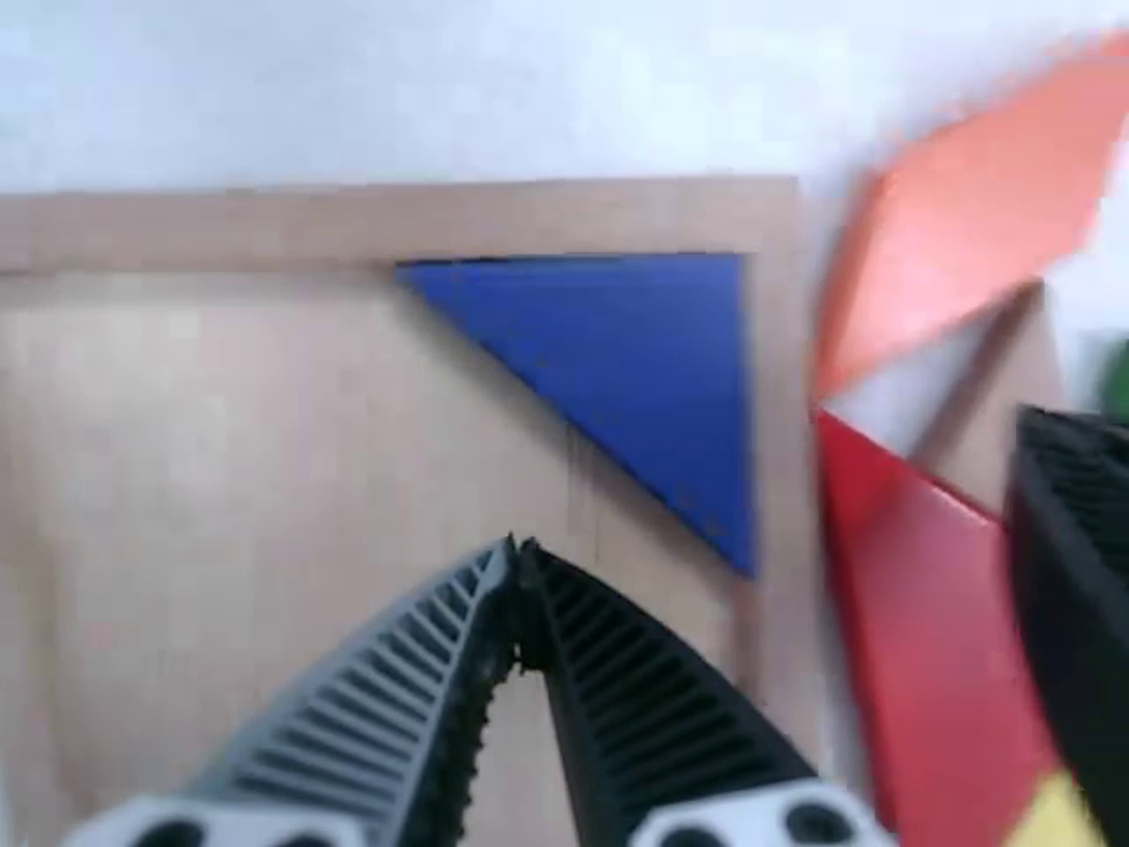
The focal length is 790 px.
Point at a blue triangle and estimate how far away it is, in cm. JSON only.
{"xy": [628, 343], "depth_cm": 12.0}
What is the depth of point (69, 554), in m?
0.116
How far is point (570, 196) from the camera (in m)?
0.117
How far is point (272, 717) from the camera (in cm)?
8.9
